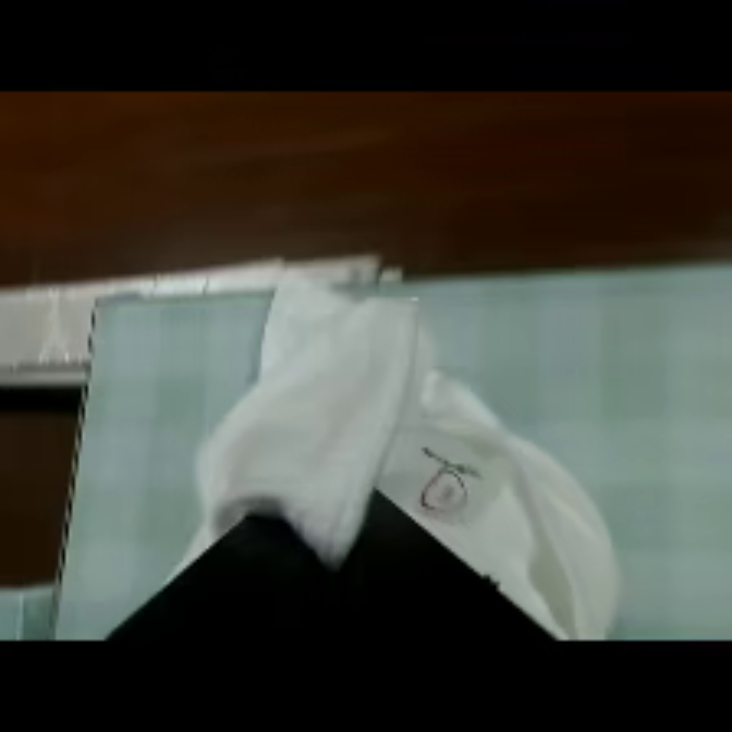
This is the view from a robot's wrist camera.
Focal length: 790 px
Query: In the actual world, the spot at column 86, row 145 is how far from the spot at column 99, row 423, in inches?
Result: Approximately 9.0 inches.
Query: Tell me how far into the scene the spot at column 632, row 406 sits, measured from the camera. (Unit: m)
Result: I'd estimate 0.483 metres.
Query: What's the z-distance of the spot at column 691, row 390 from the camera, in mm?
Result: The depth is 475 millimetres.
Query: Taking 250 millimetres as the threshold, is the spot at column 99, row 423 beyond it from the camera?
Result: yes
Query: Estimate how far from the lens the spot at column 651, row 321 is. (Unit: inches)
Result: Its depth is about 19.2 inches.
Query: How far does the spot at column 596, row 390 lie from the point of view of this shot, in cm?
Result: Roughly 49.0 centimetres from the viewpoint.
